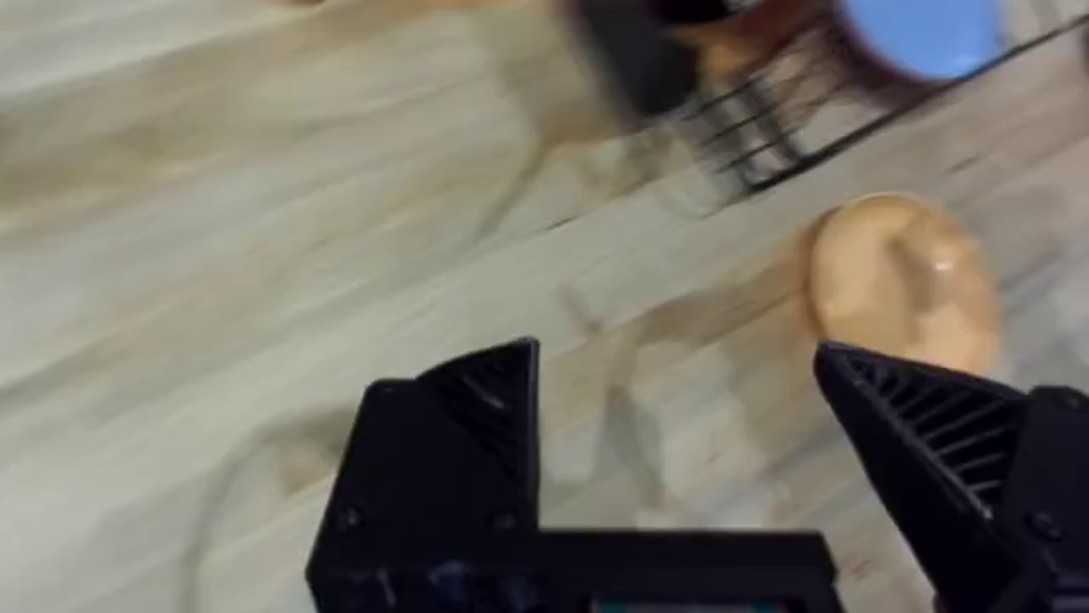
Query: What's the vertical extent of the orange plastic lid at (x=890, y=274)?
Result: 1.8cm
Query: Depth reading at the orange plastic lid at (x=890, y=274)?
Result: 53.8cm
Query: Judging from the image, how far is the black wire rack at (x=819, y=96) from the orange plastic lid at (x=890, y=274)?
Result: 17.6cm
